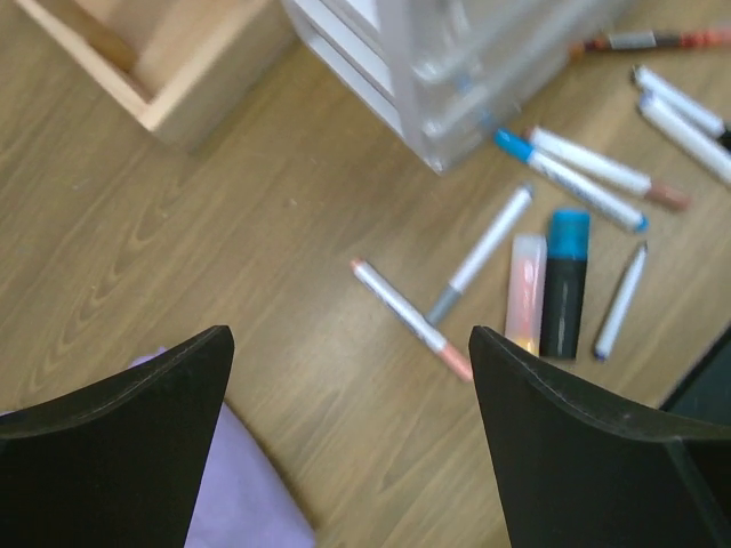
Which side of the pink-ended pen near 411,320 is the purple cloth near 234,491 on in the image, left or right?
Left.

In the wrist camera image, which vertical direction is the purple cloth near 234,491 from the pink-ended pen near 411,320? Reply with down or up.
Down.

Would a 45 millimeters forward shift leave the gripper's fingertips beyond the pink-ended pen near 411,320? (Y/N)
N.

